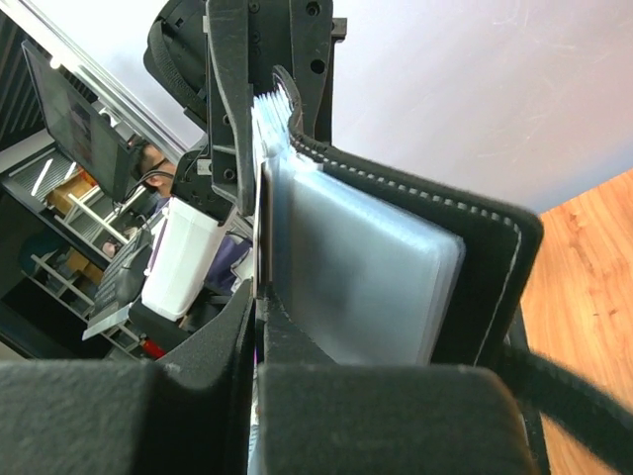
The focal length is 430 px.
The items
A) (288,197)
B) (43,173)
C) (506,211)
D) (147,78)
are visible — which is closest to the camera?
(506,211)

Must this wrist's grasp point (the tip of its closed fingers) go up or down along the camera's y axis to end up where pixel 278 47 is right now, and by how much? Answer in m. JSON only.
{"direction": "up", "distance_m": 0.121}

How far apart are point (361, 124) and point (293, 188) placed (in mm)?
563

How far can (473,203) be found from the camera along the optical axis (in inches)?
3.81

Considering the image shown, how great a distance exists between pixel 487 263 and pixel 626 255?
0.495 meters

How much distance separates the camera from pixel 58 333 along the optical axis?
12.870 ft

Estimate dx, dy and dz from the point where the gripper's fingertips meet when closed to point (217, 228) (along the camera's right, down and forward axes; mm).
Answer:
(-73, -27, 243)

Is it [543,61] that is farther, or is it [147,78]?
[147,78]

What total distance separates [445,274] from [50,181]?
4750 millimetres

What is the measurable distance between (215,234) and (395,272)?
12.44 inches

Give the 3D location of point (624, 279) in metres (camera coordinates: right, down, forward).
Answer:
(0.320, 0.044, 0.472)

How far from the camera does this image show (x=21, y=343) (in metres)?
3.333

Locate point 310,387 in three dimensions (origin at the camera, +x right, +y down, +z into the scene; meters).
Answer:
(-0.001, 0.011, 0.033)

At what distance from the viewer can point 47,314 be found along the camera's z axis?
3929mm

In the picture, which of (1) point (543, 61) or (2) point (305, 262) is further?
(1) point (543, 61)

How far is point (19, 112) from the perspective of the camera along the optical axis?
12.329ft

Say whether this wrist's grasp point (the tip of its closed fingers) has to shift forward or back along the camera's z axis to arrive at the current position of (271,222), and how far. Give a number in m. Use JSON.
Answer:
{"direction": "back", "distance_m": 0.018}

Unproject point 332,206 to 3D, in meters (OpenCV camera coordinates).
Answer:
(0.004, -0.008, 0.112)

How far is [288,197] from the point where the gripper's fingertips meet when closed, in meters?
0.040

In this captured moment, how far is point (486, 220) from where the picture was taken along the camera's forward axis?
0.095 m

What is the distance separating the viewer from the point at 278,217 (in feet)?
0.423

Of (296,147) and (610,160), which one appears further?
(610,160)

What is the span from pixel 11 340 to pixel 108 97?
11.723 ft

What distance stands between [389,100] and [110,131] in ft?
1.318

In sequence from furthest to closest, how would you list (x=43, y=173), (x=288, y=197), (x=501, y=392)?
(x=43, y=173), (x=288, y=197), (x=501, y=392)

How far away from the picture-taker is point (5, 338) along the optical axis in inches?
129.28

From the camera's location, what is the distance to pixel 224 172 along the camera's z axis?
0.764 feet
